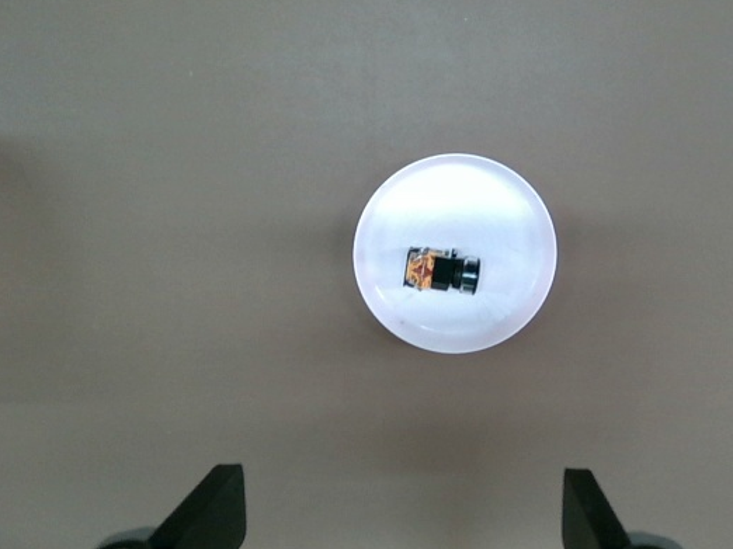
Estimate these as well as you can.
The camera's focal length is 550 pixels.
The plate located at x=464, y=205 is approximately 18 cm in width.
